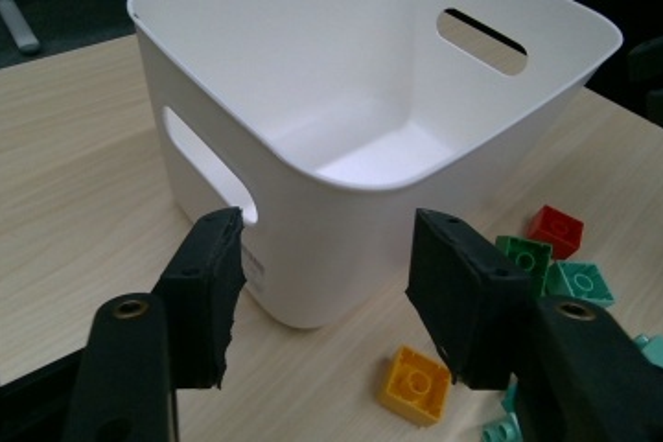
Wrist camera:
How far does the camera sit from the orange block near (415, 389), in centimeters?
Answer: Looks like 23.3 cm.
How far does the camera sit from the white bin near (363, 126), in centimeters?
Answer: Looks like 38.7 cm.
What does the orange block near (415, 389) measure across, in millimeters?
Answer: About 35 mm across.
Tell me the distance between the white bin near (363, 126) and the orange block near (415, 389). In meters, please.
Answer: Around 0.246 m.
